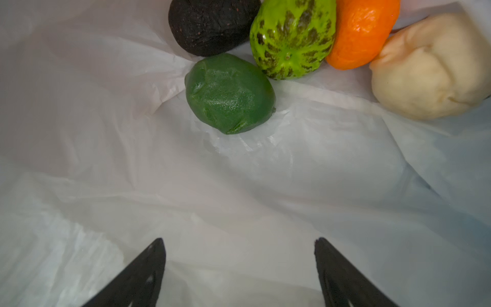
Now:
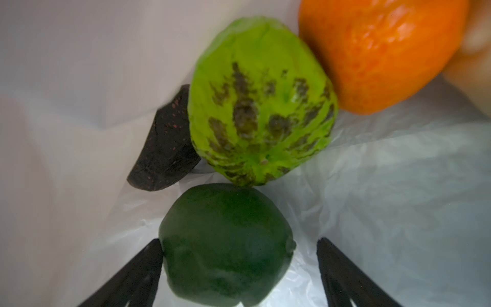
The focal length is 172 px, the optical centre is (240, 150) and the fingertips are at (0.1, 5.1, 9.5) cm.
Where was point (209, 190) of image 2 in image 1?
[243, 59]
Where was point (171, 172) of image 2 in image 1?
[215, 40]
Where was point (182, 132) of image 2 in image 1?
[238, 17]
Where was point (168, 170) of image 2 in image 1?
[215, 36]
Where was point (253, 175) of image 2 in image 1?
[276, 63]
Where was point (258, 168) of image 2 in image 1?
[282, 60]
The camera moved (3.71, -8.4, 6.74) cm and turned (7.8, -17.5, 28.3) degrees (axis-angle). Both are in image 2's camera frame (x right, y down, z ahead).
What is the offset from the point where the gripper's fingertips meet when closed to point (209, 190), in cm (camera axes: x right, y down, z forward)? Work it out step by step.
Match in image 1: (243, 59)
Lens distortion: small, but non-square pixels can throw off triangulation
Estimated depth ≈ 10.2 cm
Right of the camera ≈ -1.8 cm
Down from the camera ≈ 2.2 cm
From the fingertips = (right, down, depth) - fingertips = (-1.8, 2.2, 10.2) - (0.1, 5.1, 9.5) = (-1.9, -2.9, 0.7) cm
Between the fingers? no
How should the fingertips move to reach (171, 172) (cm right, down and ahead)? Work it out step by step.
Match in image 1: (215, 40)
Lens distortion: small, but non-square pixels can throw off triangulation
Estimated depth ≈ 12.8 cm
Right of the camera ≈ -5.2 cm
Down from the camera ≈ 1.5 cm
From the fingertips = (right, down, depth) - fingertips = (-5.2, 1.5, 12.8) - (0.1, 5.1, 9.5) = (-5.3, -3.6, 3.3) cm
Between the fingers? no
